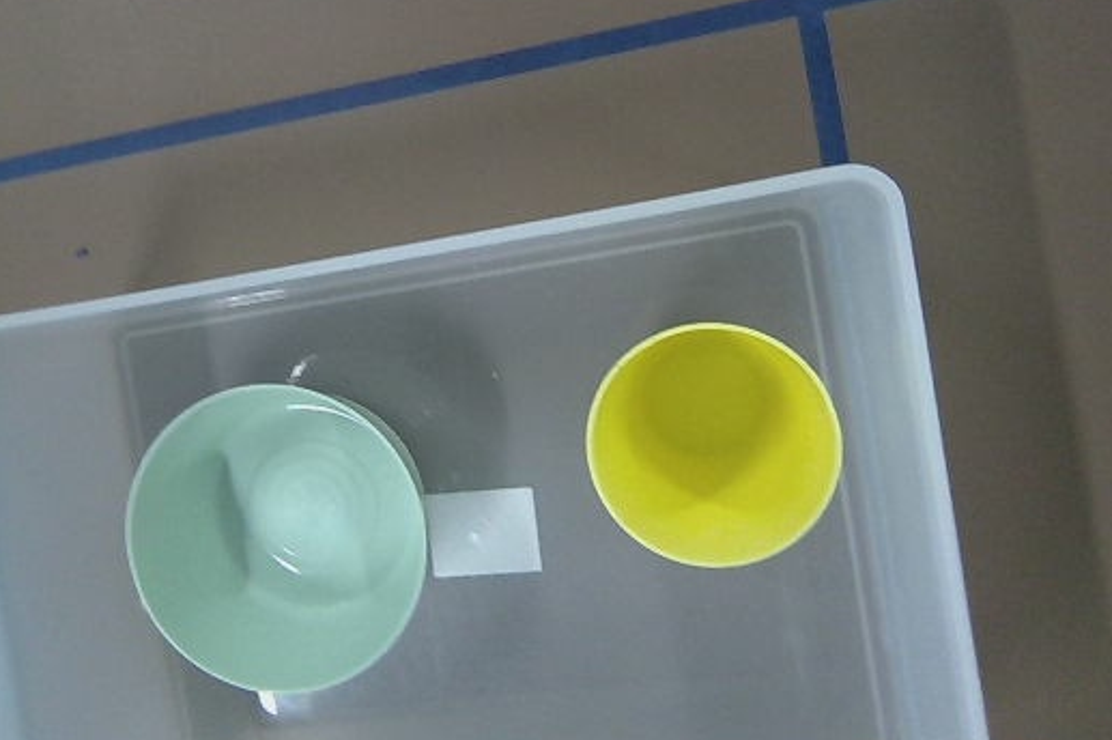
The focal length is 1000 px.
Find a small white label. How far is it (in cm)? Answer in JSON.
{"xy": [485, 534], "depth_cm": 40.7}
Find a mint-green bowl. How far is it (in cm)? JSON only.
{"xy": [274, 517], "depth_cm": 42.3}
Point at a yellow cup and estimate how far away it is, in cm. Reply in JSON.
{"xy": [715, 431], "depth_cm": 38.5}
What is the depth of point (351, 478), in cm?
41.3
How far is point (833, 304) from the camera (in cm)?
37.7
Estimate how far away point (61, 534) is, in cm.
44.2
